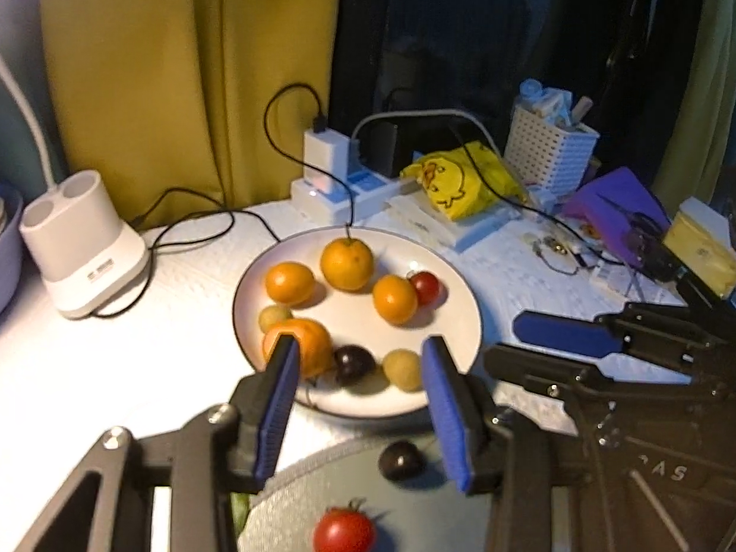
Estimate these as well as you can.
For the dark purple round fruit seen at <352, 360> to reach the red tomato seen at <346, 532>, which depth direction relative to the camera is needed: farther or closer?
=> closer
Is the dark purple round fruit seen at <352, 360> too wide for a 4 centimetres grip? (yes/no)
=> No.
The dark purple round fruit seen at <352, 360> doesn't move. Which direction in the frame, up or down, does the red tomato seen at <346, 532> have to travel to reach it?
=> up
